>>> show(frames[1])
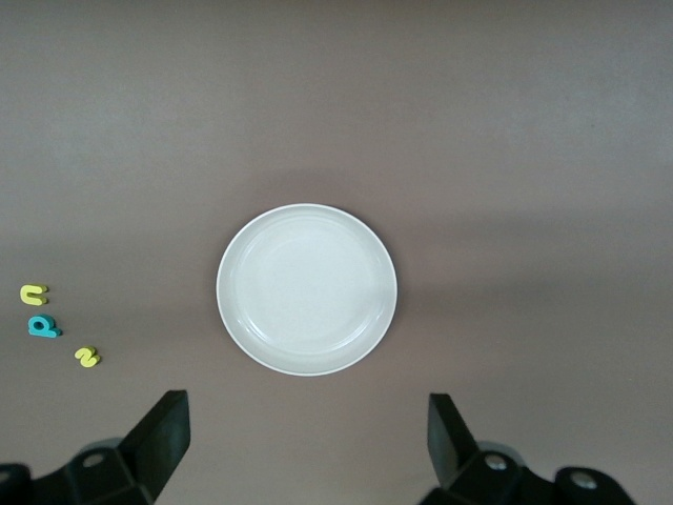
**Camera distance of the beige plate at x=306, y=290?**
471 millimeters

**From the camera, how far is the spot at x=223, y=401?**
503 millimeters

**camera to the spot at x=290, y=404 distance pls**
505 millimeters

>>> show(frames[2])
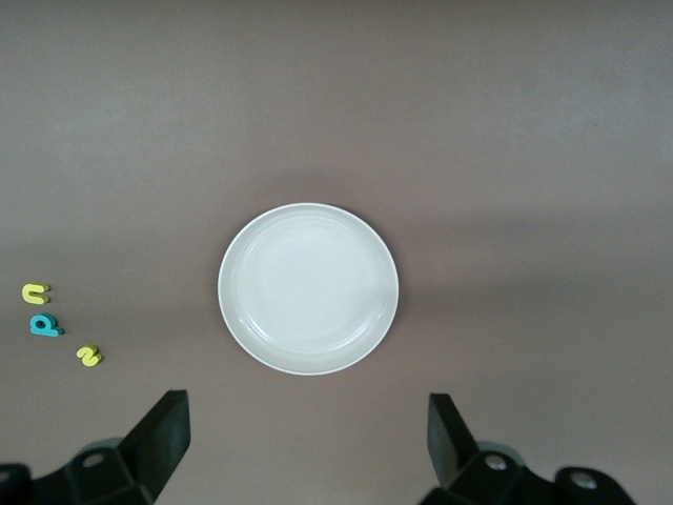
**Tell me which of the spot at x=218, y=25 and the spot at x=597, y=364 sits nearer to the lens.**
the spot at x=218, y=25

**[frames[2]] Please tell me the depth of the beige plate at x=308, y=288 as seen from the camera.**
471 millimeters

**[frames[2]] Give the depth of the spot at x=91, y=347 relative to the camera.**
482 millimeters

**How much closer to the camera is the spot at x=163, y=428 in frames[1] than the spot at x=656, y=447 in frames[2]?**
392 millimeters

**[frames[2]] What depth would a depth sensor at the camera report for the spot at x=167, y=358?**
490 millimeters

